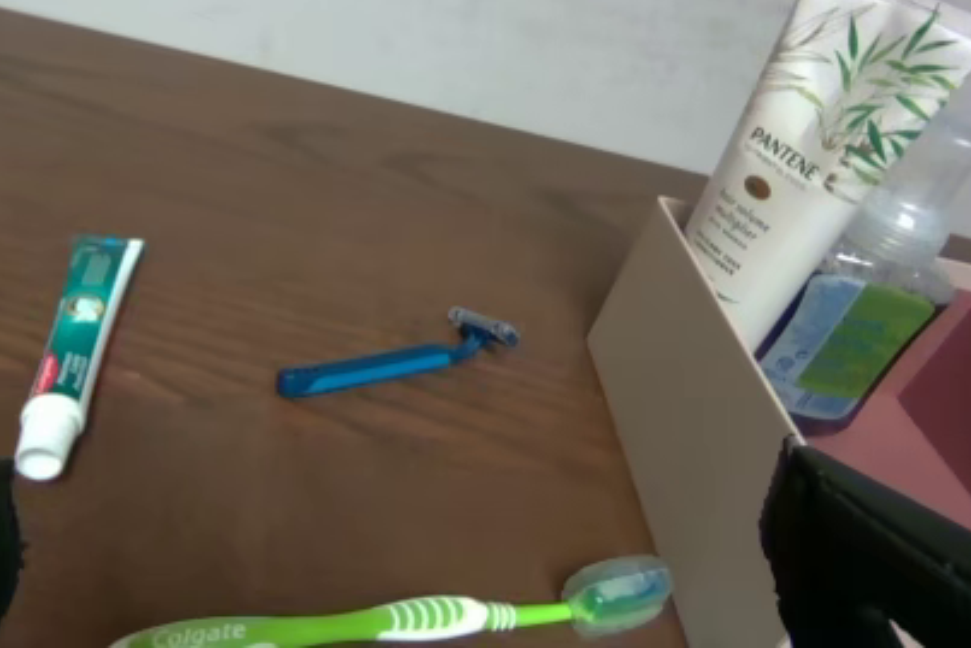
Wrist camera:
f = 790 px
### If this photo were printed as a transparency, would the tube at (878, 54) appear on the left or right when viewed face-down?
Left.

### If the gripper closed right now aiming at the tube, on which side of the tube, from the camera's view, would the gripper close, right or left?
Left.

